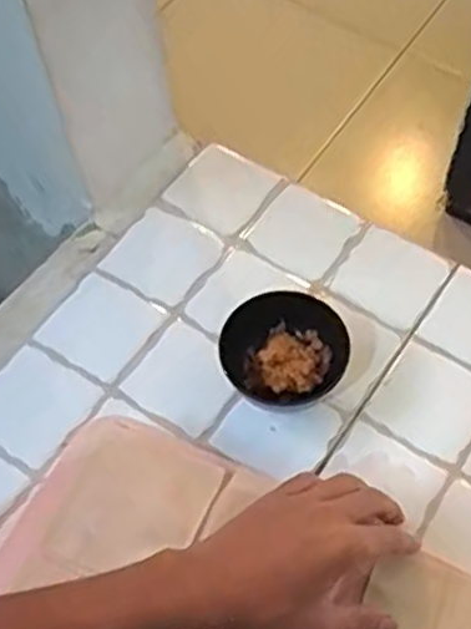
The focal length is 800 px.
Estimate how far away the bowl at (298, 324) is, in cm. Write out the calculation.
Endpoints: (217, 348), (351, 348)
Actual size ≈ 9.9 cm
Apparent size = 351 − 217 = 134 px
Distance from the camera = focal length × actual size / apparent size = 800 × 9.9 / 134 = 59.1 cm
